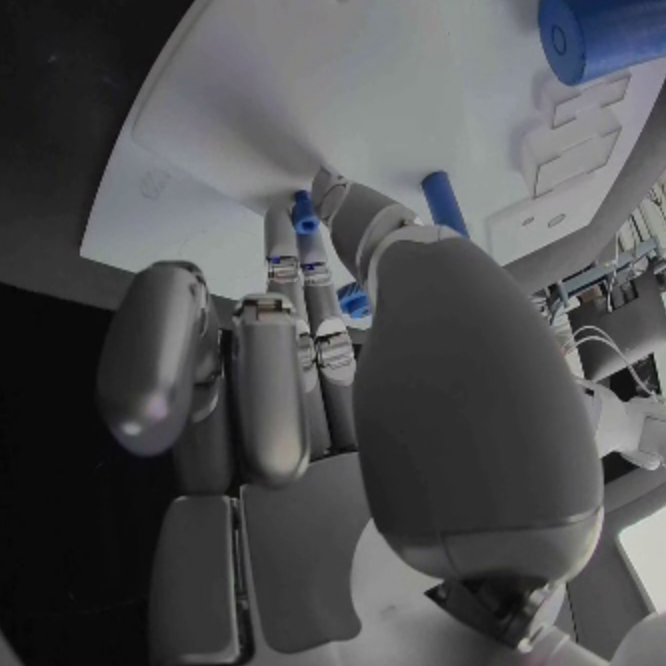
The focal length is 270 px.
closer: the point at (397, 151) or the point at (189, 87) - the point at (189, 87)
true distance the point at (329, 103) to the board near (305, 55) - 2 cm
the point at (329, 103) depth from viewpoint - 9 cm
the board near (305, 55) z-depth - 7 cm
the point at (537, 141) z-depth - 11 cm
